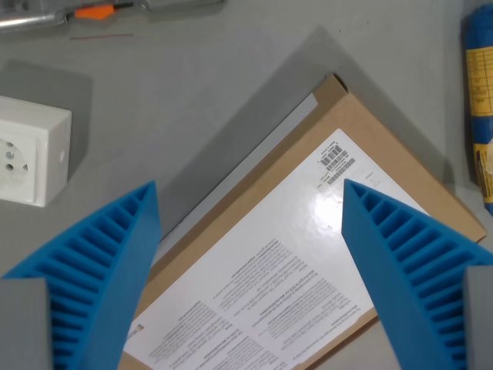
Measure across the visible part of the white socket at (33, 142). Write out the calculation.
Actual span ≈ 7.6 cm
Edges: (30, 205), (36, 103)
Span in the image = √((36 - 30)² + (205 - 103)²) = 102 px
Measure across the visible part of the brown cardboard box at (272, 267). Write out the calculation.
Actual span ≈ 16.0 cm
Edges: (205, 199), (344, 341)
Span in the image = √((344 - 205)² + (341 - 199)²) = 199 px
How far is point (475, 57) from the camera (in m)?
0.33
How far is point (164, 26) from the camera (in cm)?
33.1
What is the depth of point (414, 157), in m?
0.31
